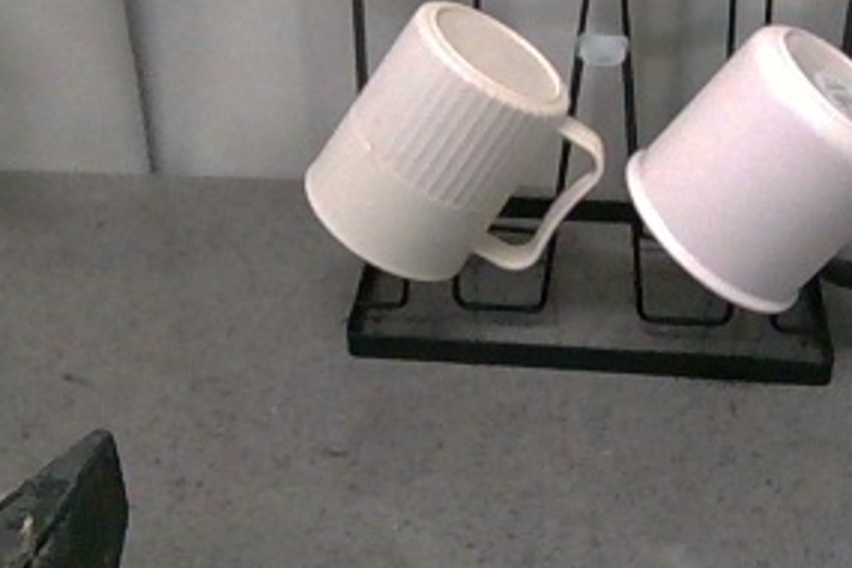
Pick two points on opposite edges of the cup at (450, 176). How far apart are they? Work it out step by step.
Actual size: about 11.5 cm
Opposite edges: (385, 270), (537, 52)
Size in pixels = sqrt((537 - 385)^2 + (270 - 52)^2) = 266 px
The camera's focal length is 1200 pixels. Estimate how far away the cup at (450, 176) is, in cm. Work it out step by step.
Depth = focal length * actual size / size in pixels = 1200 * 11.5 / 266 = 51.9 cm
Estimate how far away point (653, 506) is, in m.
0.478
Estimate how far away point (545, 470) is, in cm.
49.5
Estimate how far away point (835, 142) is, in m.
0.454
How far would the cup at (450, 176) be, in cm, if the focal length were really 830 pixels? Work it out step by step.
Depth = focal length * actual size / size in pixels = 830 * 11.5 / 266 = 35.9 cm
